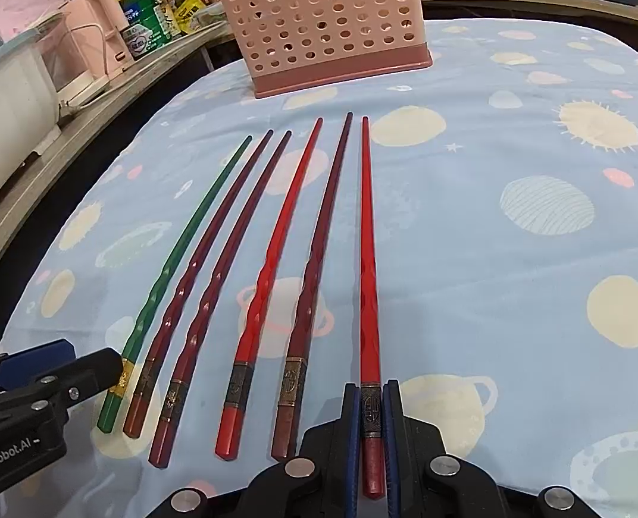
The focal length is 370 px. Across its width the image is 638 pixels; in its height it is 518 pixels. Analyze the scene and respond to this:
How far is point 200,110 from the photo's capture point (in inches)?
15.96

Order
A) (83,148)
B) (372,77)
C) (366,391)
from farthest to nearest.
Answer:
(83,148)
(372,77)
(366,391)

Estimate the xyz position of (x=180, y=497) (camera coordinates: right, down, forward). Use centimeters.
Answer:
(-3.0, 4.6, 5.9)

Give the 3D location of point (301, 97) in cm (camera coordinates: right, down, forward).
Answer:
(-2.0, -15.3, 32.5)

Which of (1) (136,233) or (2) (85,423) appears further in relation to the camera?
(1) (136,233)

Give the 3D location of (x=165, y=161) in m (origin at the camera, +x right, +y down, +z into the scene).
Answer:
(-0.152, -0.098, 0.333)

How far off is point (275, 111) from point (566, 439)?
0.324 meters

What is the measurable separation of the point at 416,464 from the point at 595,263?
123 millimetres

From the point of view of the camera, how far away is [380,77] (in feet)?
1.022

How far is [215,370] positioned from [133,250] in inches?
5.51

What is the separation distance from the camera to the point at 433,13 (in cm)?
57.9

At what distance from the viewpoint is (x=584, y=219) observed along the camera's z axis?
14.4 centimetres

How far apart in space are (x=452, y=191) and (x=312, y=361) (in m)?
0.113

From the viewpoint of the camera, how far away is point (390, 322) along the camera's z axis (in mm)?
143

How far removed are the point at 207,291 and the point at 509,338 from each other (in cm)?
14.4

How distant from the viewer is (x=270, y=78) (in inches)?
13.94

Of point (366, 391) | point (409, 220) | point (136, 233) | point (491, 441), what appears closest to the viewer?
point (491, 441)

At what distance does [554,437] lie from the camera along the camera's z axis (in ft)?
0.300

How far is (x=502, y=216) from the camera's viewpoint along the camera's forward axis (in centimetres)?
16.1

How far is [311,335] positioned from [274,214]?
0.287 feet

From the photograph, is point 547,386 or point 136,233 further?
point 136,233

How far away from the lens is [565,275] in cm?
12.9

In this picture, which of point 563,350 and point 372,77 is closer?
point 563,350
